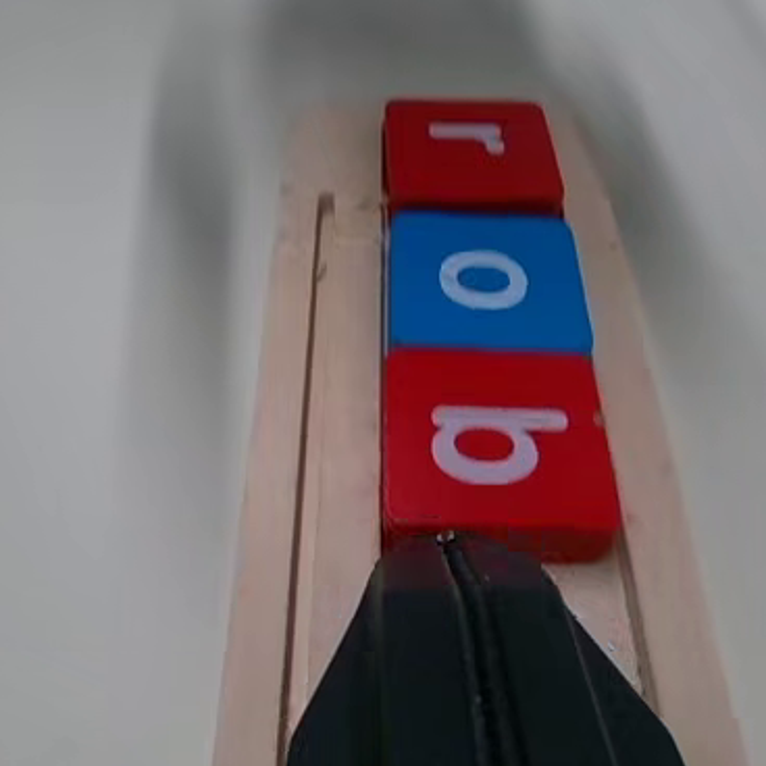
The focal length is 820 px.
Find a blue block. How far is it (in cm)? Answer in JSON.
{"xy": [479, 282], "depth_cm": 13.1}
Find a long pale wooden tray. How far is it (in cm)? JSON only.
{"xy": [307, 548], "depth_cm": 11.2}
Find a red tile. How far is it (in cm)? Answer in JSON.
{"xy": [496, 452], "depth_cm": 11.2}
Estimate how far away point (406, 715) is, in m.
0.063
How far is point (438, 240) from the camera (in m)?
0.137
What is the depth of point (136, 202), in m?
0.168
